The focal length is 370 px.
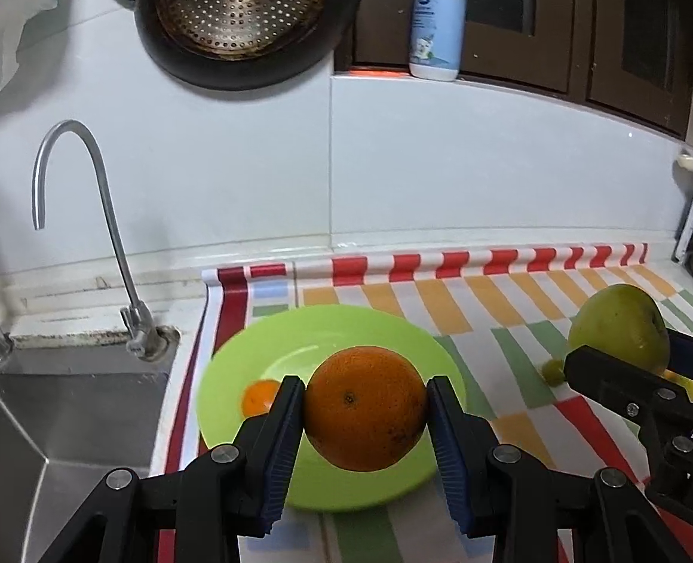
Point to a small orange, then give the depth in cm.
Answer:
(259, 397), 25.5 cm

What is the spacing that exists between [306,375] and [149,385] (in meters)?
0.171

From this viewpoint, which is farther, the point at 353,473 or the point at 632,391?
the point at 353,473

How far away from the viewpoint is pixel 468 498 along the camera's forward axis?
65 mm

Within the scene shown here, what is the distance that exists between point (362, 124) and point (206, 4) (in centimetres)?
21.2

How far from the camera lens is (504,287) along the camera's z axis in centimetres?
45.5

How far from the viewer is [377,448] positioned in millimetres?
98

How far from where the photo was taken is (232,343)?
1.091 ft

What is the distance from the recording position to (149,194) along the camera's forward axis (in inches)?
14.74

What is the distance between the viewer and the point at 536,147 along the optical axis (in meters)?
0.416

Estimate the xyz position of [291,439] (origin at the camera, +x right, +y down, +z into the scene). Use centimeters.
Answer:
(-1.6, 4.3, 9.3)

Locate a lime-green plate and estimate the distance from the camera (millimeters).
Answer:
[334, 328], 364 millimeters

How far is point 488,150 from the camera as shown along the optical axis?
412mm

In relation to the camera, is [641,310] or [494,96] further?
[494,96]

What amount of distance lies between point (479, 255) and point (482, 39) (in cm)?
30.3

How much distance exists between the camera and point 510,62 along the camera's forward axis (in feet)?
1.356

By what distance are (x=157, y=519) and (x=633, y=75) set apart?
781 millimetres

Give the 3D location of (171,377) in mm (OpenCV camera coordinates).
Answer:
(-171, 92, 321)

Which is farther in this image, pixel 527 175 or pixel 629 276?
pixel 629 276
